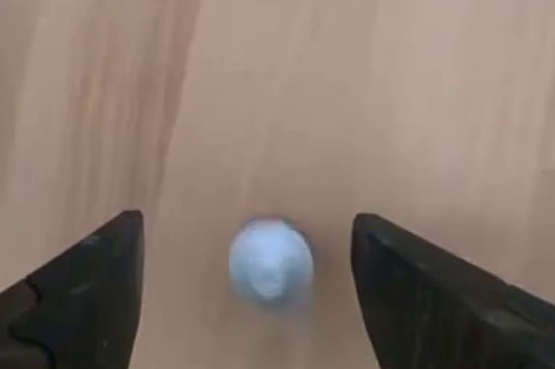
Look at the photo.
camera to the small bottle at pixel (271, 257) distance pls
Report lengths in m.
0.130
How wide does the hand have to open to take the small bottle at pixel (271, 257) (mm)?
21
